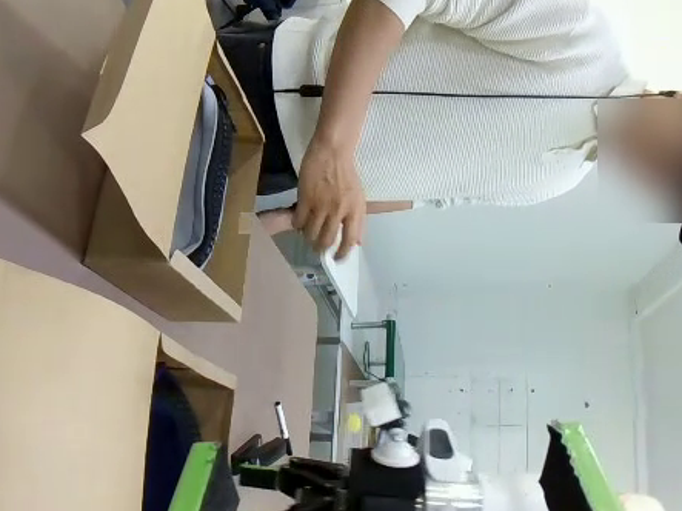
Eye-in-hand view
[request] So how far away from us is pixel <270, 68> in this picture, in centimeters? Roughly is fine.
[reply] around 86 cm
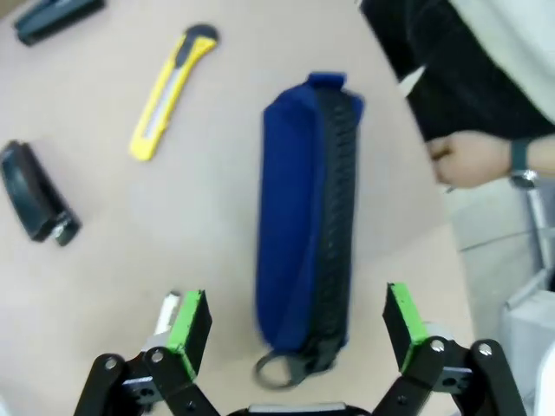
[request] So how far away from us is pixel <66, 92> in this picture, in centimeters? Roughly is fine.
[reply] around 26 cm
